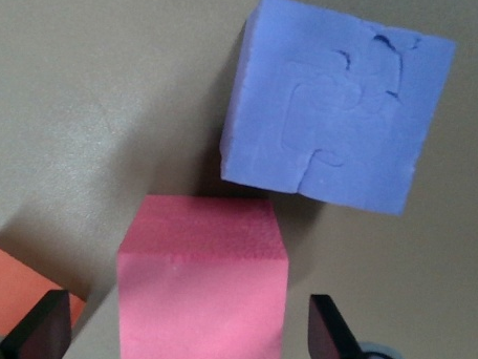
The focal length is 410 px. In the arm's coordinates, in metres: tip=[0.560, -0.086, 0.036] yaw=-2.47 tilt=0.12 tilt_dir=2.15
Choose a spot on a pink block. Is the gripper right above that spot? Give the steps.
Pink block: pixel (203, 261)
Going straight down, the gripper lands at: (189, 314)
Offset right in the image ≈ 0.007 m
Offset up in the image ≈ 0.031 m
Image right, in the arm's axes = (cos(yaw), sin(yaw)) = (cos(-2.47), sin(-2.47)) = (-0.783, -0.622)
Image up, in the arm's axes = (-sin(yaw), cos(yaw)) = (0.622, -0.783)
Move = offset right × image right + offset up × image up = 0.007 × (-0.783, -0.622) + 0.031 × (0.622, -0.783) = (0.014, -0.029) m
Goal = tip + move = (0.560, -0.086) + (0.014, -0.029) = (0.574, -0.115) m
Length of the move = √(0.014² + (-0.029)²) = 0.032 m
Lined up (within 0.02 m)? 0.032 ≥ 0.02, so no
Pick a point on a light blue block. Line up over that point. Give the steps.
Light blue block: pixel (335, 90)
Going straight down, the gripper lands at: (189, 314)
Offset right in the image ≈ 0.050 m
Offset up in the image ≈ 0.090 m
Image right, in the arm's axes = (cos(yaw), sin(yaw)) = (cos(-2.47), sin(-2.47)) = (-0.783, -0.622)
Image up, in the arm's axes = (-sin(yaw), cos(yaw)) = (0.622, -0.783)
Move = offset right × image right + offset up × image up = 0.050 × (-0.783, -0.622) + 0.090 × (0.622, -0.783) = (0.017, -0.102) m
Goal = tip + move = (0.560, -0.086) + (0.017, -0.102) = (0.577, -0.188) m
Length of the move = √(0.017² + (-0.102)²) = 0.103 m
Lined up already (within 0.02 m)? 0.103 ≥ 0.02, so no
